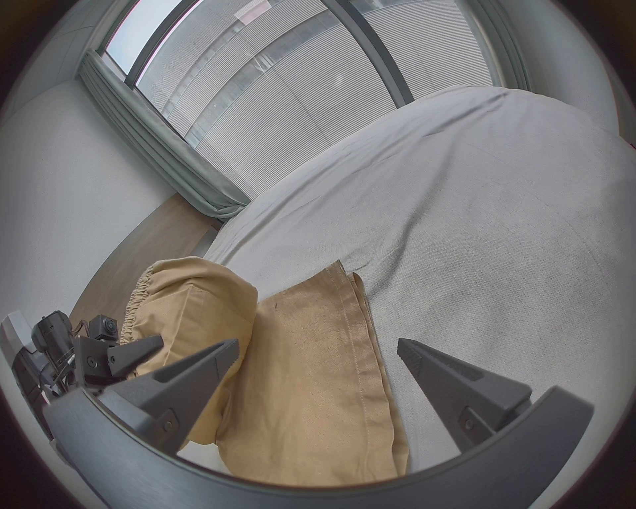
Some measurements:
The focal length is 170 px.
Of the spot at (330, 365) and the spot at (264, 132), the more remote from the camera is the spot at (264, 132).
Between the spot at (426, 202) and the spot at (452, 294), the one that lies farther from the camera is the spot at (426, 202).
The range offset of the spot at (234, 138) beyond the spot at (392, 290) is 0.836 metres.
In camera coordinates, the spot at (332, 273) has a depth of 0.216 metres.
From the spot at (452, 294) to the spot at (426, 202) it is 0.146 metres.
